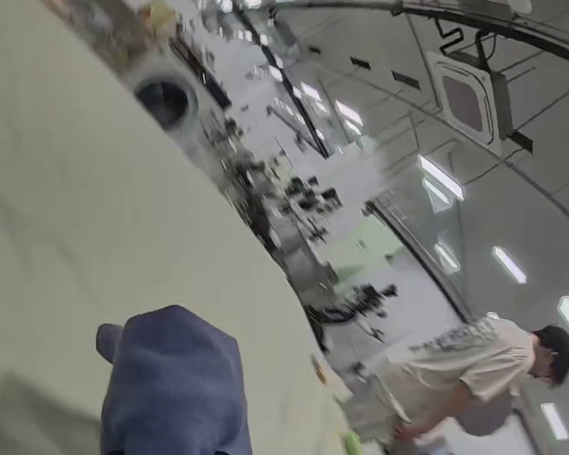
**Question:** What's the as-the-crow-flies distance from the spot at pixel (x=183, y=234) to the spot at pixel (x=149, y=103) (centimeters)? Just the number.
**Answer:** 180.5

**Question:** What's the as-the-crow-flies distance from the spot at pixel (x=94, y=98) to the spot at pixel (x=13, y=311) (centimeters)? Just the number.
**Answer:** 54.3

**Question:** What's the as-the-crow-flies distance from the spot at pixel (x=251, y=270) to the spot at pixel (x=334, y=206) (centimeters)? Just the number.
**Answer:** 747.6

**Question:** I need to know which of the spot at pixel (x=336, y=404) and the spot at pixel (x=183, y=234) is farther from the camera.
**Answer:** spot at pixel (x=336, y=404)

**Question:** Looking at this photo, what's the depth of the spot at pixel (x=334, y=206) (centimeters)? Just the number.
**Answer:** 829.1

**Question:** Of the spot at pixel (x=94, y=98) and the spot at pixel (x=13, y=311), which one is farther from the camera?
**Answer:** spot at pixel (x=94, y=98)

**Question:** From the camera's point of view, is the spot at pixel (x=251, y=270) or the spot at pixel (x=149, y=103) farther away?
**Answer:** spot at pixel (x=149, y=103)

